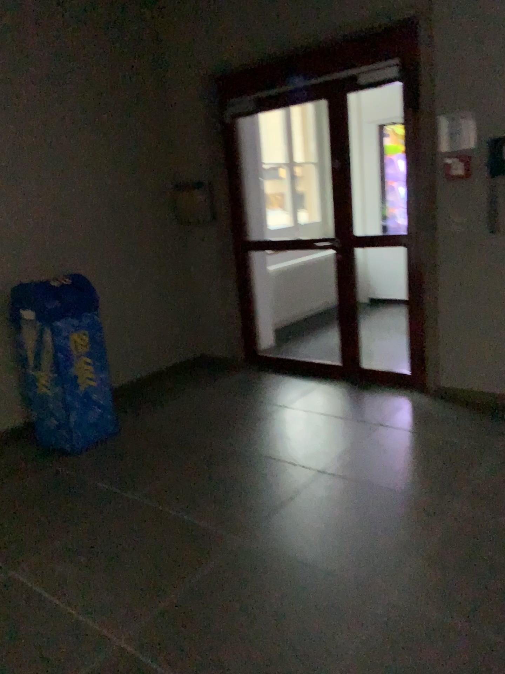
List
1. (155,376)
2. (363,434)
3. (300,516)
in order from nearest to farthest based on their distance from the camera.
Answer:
1. (300,516)
2. (363,434)
3. (155,376)

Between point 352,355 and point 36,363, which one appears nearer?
point 36,363

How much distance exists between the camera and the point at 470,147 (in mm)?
3316

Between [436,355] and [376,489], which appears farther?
[436,355]

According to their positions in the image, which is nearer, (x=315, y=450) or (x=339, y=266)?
(x=315, y=450)

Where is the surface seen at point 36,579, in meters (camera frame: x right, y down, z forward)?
(-0.90, 1.04, 2.34)

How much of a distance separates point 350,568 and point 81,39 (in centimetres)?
387

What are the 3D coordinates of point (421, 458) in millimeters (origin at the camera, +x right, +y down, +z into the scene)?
(920, 697, 3031)

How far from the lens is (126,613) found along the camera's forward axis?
2.08 metres

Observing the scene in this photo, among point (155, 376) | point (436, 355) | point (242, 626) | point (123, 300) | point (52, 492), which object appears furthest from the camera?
point (155, 376)

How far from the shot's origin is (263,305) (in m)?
4.98

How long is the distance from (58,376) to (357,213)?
8.13 feet

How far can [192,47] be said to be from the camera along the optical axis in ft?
14.8

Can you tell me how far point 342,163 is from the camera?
3.93 metres

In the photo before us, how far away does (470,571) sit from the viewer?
212 cm

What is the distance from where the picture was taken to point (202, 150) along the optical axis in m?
4.74

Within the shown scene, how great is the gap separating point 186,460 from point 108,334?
1.54 metres

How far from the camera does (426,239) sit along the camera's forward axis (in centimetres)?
363

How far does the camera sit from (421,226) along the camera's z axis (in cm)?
362

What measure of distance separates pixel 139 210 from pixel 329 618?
348 centimetres

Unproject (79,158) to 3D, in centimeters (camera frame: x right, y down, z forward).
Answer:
(-126, -125, 407)

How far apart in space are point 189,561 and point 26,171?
278cm

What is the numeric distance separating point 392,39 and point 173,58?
1852 mm
